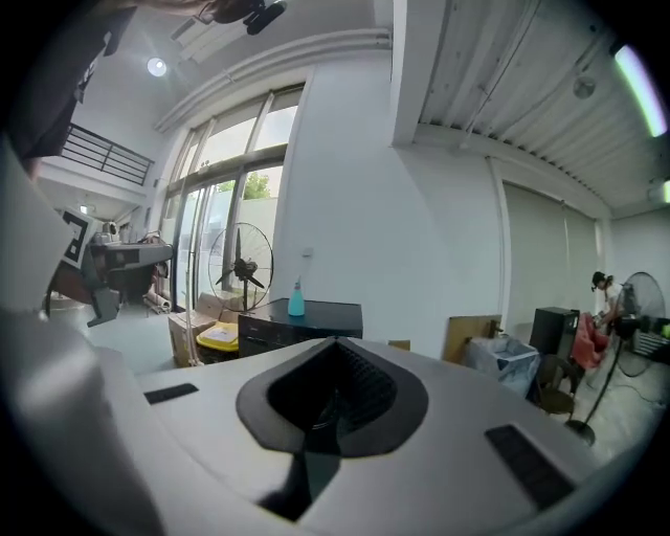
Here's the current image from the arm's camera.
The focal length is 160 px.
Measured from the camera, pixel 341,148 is 1.50 meters away.
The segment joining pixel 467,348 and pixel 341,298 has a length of 1.33 meters.
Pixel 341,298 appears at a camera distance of 1.44 meters.
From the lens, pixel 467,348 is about 1.16 meters away.
